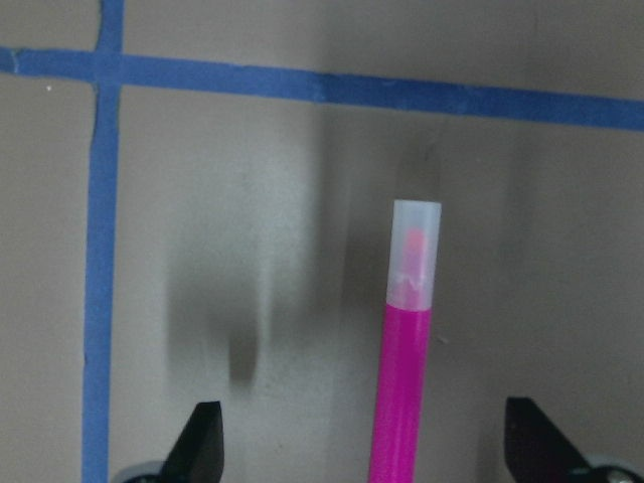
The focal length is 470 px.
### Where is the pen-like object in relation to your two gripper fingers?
It lies between your two gripper fingers, extending ahead of them.

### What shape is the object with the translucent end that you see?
Long, thin and straight, like a stick

### what depth is the magenta pen at (403, 382) at
16.1 cm

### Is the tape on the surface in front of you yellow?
No, the tape is blue.

